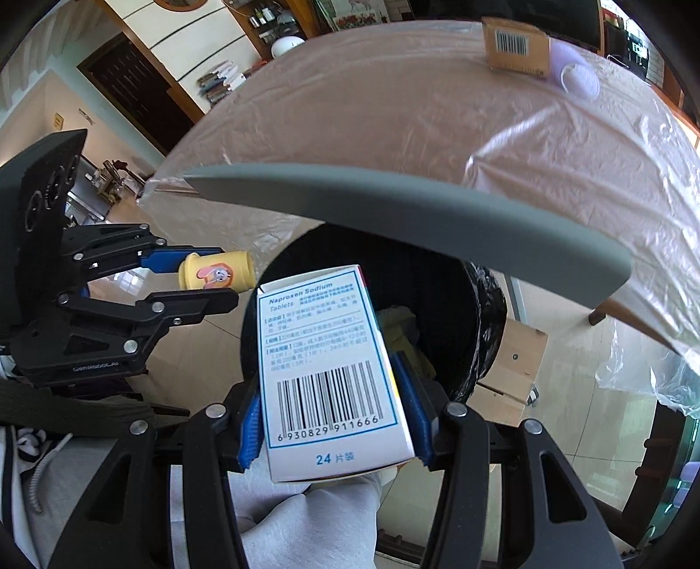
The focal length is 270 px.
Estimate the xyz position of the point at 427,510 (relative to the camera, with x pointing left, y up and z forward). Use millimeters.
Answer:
(-284, -679, 621)

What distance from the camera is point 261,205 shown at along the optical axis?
0.167 meters

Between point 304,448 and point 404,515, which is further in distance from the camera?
point 404,515

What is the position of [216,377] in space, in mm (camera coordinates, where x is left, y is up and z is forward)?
(558, -378, 1117)

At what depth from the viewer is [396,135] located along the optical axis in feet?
0.471

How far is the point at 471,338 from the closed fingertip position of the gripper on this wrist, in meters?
0.124

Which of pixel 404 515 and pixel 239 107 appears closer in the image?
pixel 239 107

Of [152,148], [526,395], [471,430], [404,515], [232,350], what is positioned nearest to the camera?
[471,430]

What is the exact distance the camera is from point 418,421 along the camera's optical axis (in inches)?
2.92

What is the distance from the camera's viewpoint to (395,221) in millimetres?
116

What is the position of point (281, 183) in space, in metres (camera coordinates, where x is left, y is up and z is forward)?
(0.030, 0.060, 0.134)

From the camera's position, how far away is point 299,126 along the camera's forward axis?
18.8cm

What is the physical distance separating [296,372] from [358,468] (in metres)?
0.038

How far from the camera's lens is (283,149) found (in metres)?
0.179

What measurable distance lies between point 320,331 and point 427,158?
0.109 metres

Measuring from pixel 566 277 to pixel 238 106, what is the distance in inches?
15.15

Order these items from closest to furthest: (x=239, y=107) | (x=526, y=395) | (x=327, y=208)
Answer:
1. (x=327, y=208)
2. (x=239, y=107)
3. (x=526, y=395)

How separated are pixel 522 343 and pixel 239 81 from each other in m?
2.073

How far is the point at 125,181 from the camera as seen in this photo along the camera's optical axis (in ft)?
8.529

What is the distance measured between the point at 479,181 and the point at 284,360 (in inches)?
4.75

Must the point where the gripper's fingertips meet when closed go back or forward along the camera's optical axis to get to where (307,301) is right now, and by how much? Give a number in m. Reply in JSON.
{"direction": "back", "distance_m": 0.025}

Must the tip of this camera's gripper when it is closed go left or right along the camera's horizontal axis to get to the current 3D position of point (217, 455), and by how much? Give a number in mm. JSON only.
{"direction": "left", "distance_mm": 33}

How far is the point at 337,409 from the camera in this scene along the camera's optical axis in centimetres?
7.9

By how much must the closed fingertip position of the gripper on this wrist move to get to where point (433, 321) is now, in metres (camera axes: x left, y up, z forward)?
(-0.081, 0.014, 0.091)

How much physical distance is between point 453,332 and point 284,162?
18.5cm

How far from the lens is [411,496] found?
0.659 metres

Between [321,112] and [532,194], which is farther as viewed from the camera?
[321,112]
